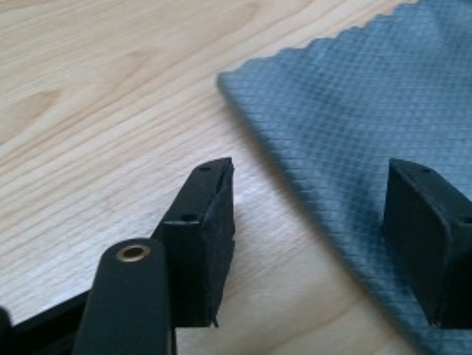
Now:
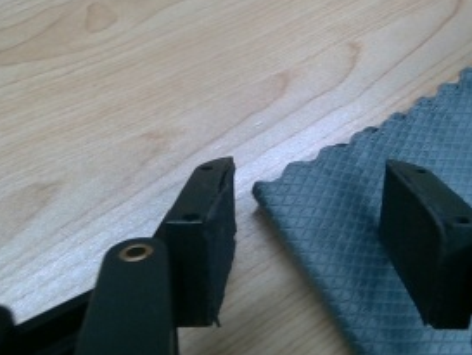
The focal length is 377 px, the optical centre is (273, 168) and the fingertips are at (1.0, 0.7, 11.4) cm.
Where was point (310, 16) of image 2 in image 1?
out of view
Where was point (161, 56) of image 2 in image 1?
out of view
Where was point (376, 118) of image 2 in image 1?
[336, 32]
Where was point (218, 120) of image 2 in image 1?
[195, 40]
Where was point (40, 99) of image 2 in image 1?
[46, 31]
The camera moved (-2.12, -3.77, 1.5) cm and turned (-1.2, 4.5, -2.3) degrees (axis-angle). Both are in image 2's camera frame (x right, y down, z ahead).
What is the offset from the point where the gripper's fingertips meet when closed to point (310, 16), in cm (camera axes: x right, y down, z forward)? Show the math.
Same point in image 1: out of view, so can't triangulate
Depth by eye: about 15.3 cm
Right of the camera = (x - centre x) * depth / focal length = (310 - 273) * 15.3 / 377 = 1.5 cm
Down from the camera = (y - centre y) * depth / focal length = (16 - 168) * 15.3 / 377 = -6.2 cm
From the fingertips = (right, down, depth) - fingertips = (1.5, -6.2, 15.3) - (1.0, 0.7, 11.4) = (0.5, -6.9, 3.9) cm
Between the fingers? no
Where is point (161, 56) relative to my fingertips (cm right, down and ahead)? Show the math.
Same point in image 1: out of view, so can't triangulate
Depth by eye: about 13.5 cm
Right of the camera = (x - centre x) * depth / focal length = (161 - 273) * 13.5 / 377 = -4.0 cm
Down from the camera = (y - centre y) * depth / focal length = (56 - 168) * 13.5 / 377 = -4.0 cm
From the fingertips = (right, down, depth) - fingertips = (-4.0, -4.0, 13.5) - (1.0, 0.7, 11.4) = (-5.0, -4.7, 2.1) cm
Between the fingers? no
